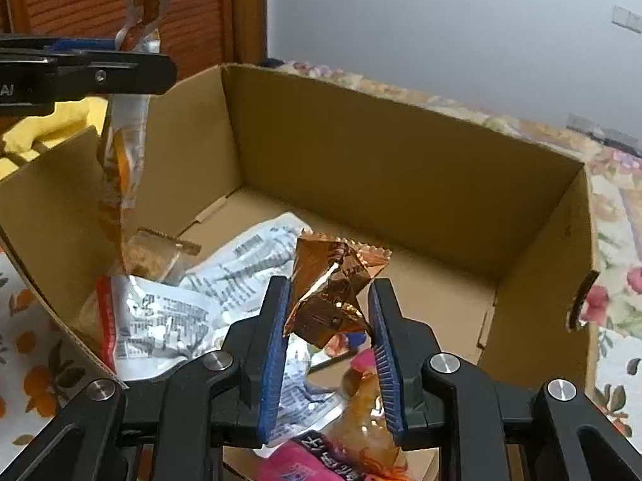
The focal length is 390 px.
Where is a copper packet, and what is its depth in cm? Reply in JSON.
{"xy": [333, 308], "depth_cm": 12.2}
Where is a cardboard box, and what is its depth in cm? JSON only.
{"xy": [484, 220], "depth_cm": 27.2}
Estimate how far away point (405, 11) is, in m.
1.838
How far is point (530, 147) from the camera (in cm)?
23.0
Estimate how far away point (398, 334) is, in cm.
8.9
